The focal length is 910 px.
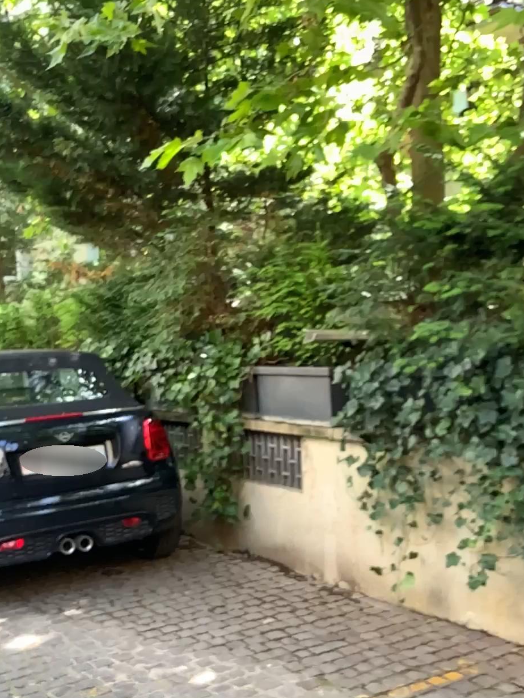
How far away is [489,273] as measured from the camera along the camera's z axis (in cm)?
419

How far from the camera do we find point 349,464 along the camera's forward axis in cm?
468

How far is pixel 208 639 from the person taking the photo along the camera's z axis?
426 cm

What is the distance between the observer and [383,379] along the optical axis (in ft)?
14.9

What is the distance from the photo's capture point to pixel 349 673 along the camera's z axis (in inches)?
148

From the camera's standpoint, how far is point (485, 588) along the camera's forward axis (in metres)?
4.23

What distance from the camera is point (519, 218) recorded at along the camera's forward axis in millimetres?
4093

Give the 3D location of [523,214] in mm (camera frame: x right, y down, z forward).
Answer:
(1153, -592, 4066)

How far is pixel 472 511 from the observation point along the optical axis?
4.16 metres

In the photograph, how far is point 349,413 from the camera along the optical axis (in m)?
4.65
